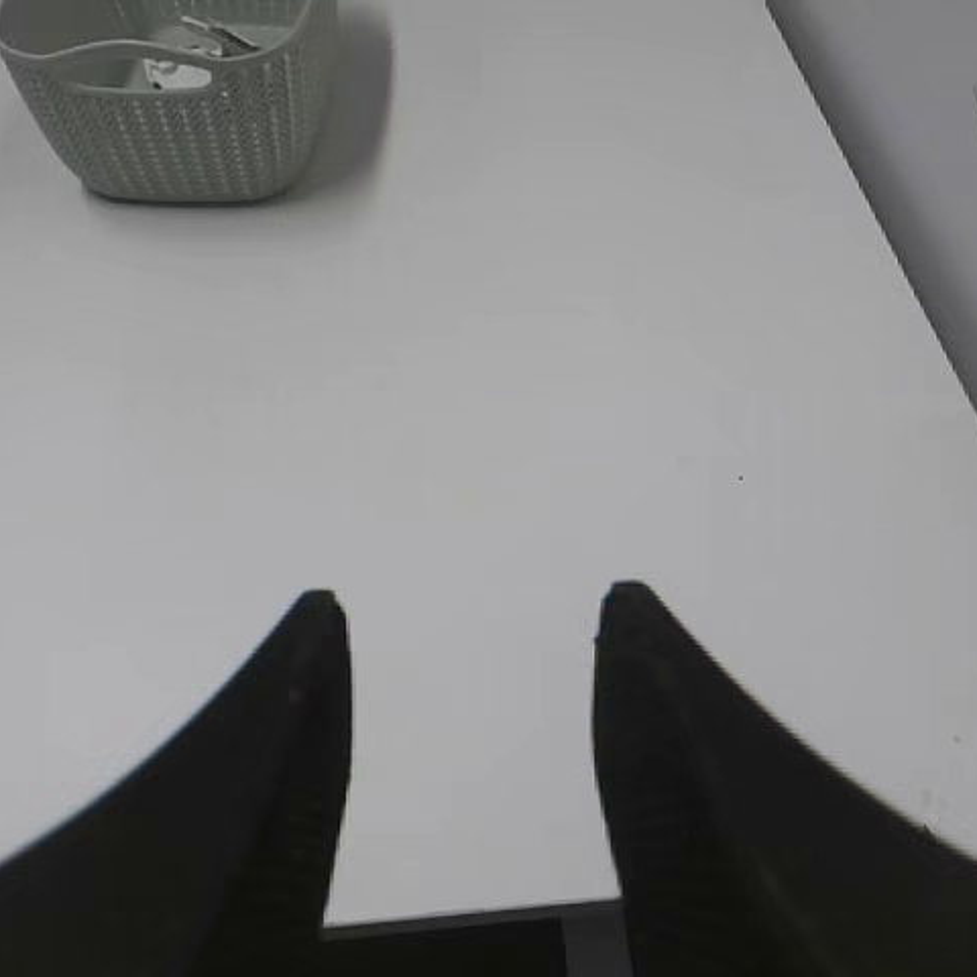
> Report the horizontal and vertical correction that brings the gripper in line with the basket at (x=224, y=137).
Left by 11.5 centimeters and up by 1.1 centimeters.
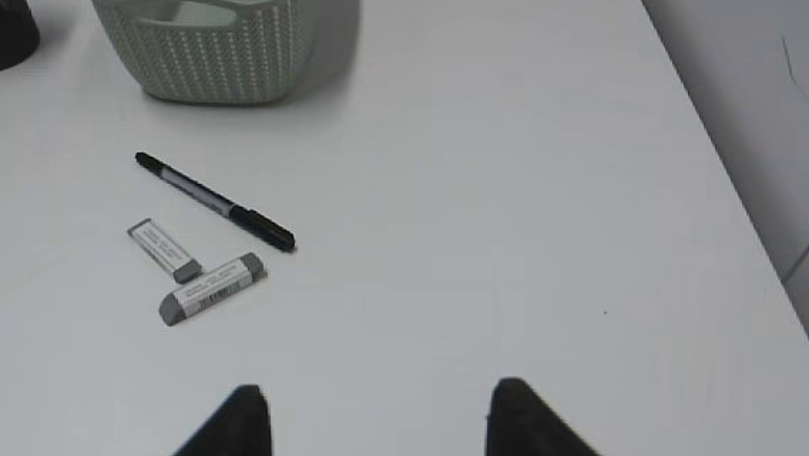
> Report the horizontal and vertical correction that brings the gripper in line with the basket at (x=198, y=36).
Left by 11.5 centimeters and up by 3.2 centimeters.
